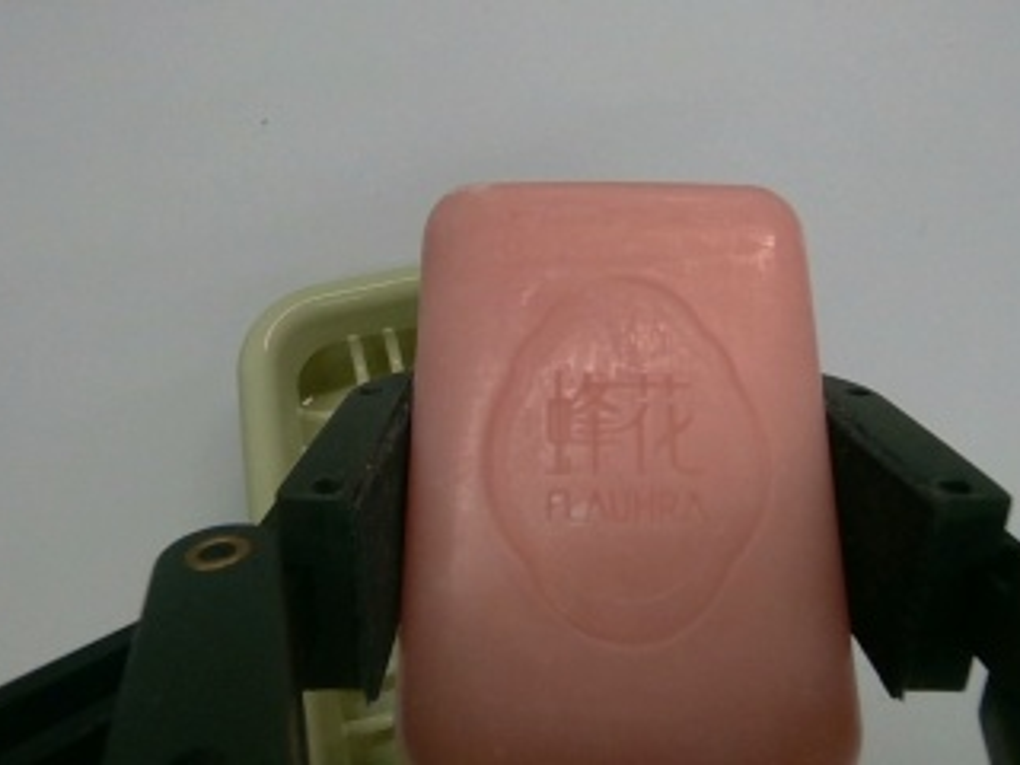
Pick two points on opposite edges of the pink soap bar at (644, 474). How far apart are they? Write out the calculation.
Physical size ≈ 4.5 cm
Endpoints: (412, 474), (827, 474)
Apparent size = 827 - 412 = 415 px
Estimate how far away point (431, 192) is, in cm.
21.5
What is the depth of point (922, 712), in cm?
15.6
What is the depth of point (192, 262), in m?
0.202
